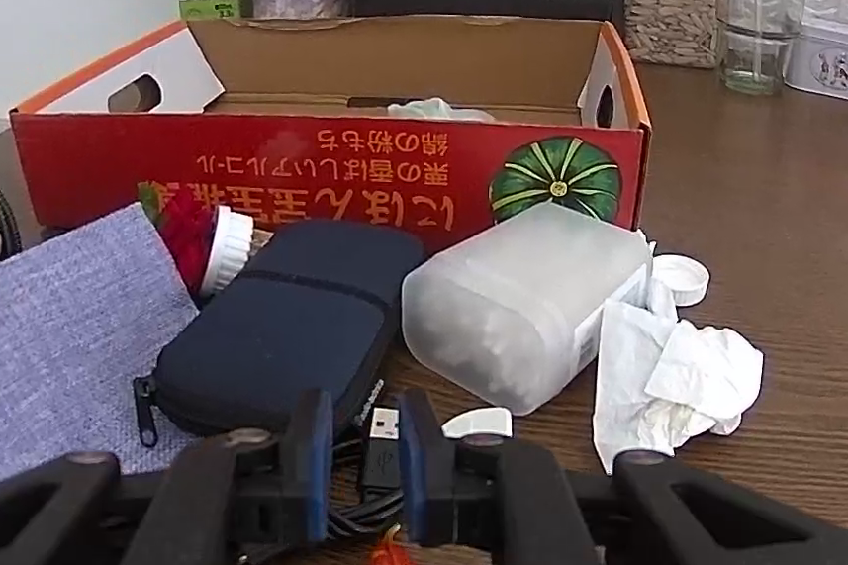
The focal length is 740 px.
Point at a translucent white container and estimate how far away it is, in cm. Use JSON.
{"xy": [501, 313], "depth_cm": 24.3}
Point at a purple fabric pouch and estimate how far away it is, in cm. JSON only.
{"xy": [72, 318], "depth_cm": 24.8}
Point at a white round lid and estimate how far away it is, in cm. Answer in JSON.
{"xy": [688, 277], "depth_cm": 31.1}
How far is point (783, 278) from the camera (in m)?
0.318
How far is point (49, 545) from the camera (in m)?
0.065
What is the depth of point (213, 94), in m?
0.569
